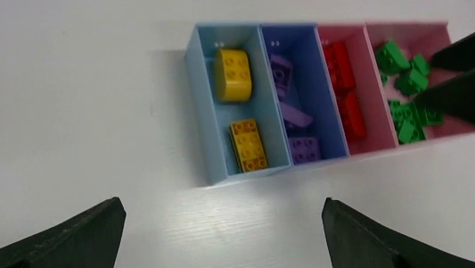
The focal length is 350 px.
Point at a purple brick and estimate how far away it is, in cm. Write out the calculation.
Pixel: (304, 148)
Endpoints: (302, 137), (307, 161)
Span in pixels = √((307 - 302)² + (161 - 137)²) = 25 px
Physical span ≈ 3.0 cm
Depth = focal length · physical span / span in pixels = 350 · 3.0 / 25 = 42.0 cm
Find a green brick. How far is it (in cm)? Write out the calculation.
Pixel: (391, 60)
Endpoints: (381, 47), (398, 72)
Span in pixels = √((398 - 381)² + (72 - 47)²) = 30 px
Physical span ≈ 4.5 cm
Depth = focal length · physical span / span in pixels = 350 · 4.5 / 30 = 52.5 cm
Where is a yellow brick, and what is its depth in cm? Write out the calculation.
Pixel: (233, 82)
Endpoints: (233, 50), (233, 101)
Span in pixels = 101 - 50 = 51 px
Physical span ≈ 5.9 cm
Depth = focal length · physical span / span in pixels = 350 · 5.9 / 51 = 40.5 cm
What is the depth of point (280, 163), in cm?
38.7
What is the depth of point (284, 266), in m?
0.42
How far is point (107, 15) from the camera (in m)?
0.41
